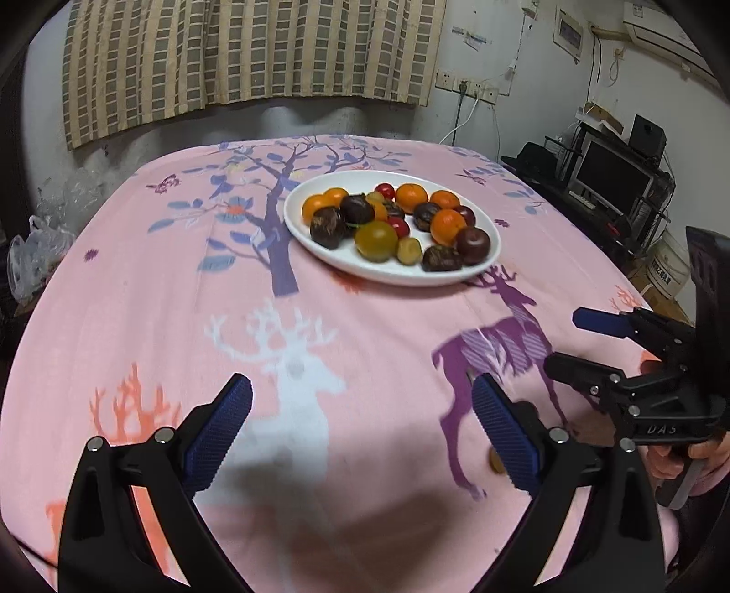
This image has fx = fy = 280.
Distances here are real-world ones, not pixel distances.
(1) What distance separates the point at (524,448) from the point at (333,232)?
Solution: ~0.239 meters.
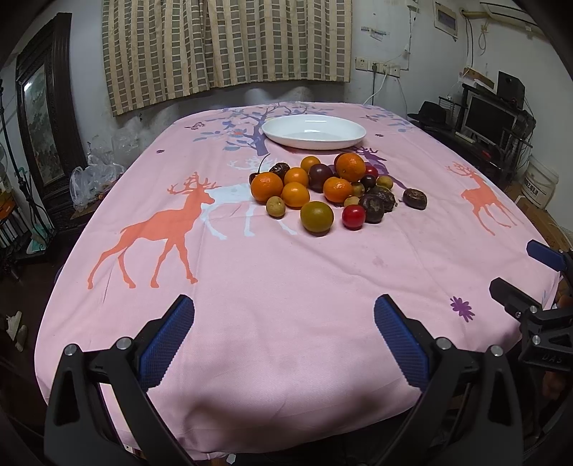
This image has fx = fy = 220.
(2) What distance separates the point at (441,251) from the point at (168,129)?
Solution: ~0.812 meters.
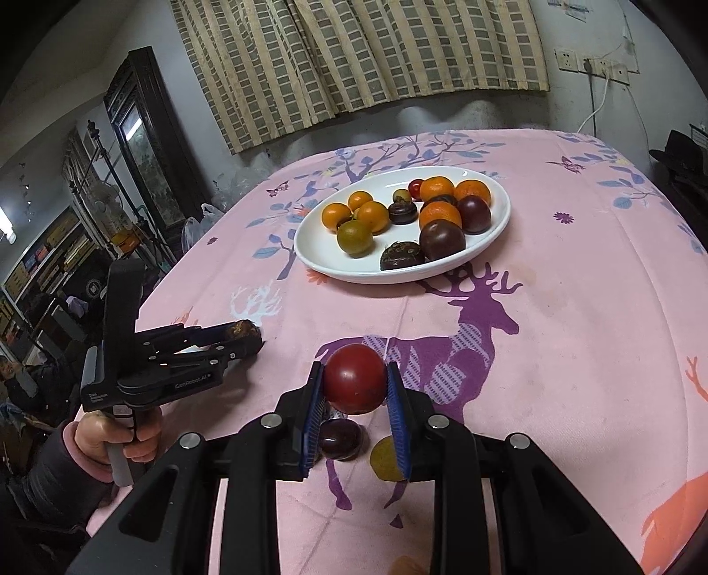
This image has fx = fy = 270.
(3) What distance separates the point at (124,266) from the point at (513,296)?
Solution: ~0.291 meters.
